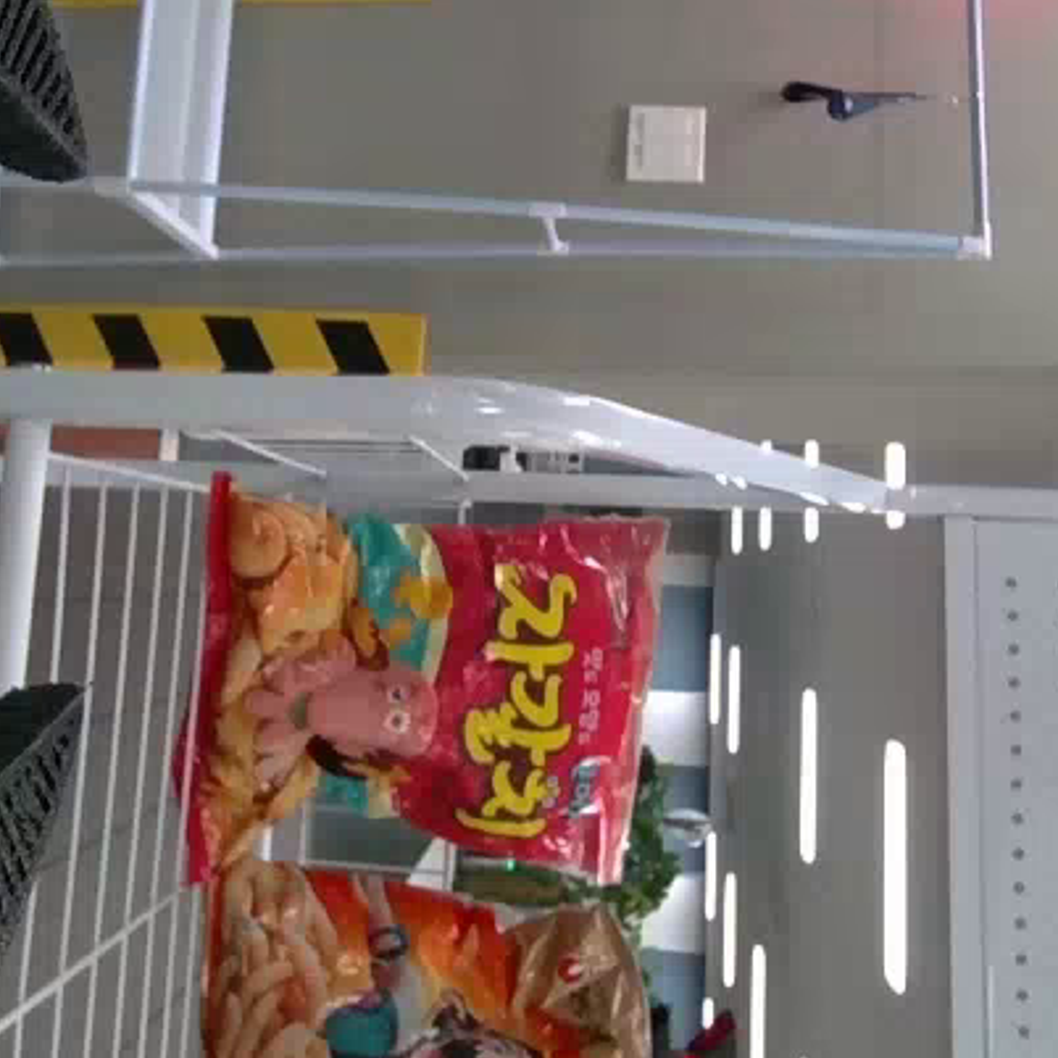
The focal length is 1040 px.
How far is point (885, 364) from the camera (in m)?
1.512
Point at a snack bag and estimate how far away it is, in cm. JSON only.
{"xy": [340, 972], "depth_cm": 44.7}
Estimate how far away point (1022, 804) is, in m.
0.495
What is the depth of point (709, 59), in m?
1.611
